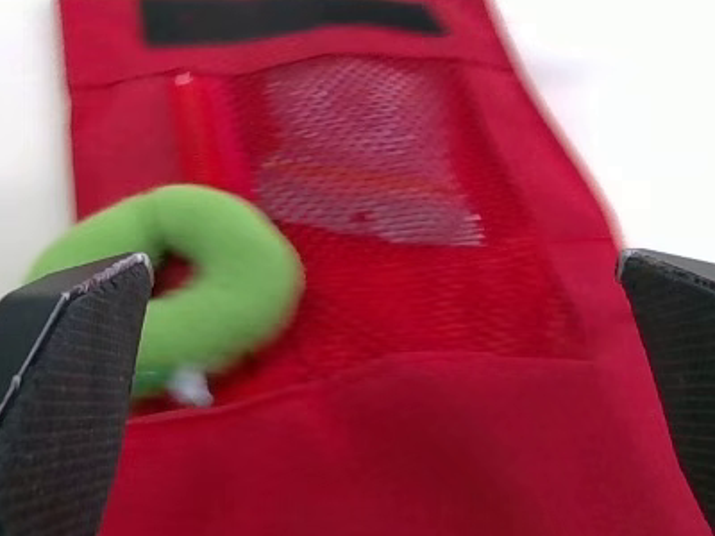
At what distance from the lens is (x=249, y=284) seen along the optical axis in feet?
0.552

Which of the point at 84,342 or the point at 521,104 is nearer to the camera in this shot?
the point at 84,342

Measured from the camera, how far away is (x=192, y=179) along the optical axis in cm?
21.1

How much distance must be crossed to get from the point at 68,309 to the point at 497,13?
0.915ft

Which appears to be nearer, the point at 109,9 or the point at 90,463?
the point at 90,463

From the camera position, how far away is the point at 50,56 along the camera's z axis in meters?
0.237

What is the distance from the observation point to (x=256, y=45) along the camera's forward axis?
9.96 inches

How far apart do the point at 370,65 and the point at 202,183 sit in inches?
3.37

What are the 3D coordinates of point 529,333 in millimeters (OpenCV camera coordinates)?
(50, 18, 210)

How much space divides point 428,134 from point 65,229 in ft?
0.409

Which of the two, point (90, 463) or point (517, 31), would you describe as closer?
point (90, 463)

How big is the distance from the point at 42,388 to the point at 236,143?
169 millimetres

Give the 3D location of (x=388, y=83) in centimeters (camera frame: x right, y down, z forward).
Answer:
(1.1, -6.8, 25.5)

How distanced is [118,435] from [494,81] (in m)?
0.225

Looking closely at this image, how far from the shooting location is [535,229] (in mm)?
238

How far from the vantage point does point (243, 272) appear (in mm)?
170

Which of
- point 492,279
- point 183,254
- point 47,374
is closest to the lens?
point 47,374

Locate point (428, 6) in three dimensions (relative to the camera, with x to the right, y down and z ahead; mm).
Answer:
(29, -108, 288)

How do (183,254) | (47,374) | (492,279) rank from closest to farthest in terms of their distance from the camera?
(47,374), (183,254), (492,279)

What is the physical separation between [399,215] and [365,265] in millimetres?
24

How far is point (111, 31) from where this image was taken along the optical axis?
0.246m

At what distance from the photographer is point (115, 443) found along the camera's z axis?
0.275 ft

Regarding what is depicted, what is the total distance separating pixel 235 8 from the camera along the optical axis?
0.865 ft
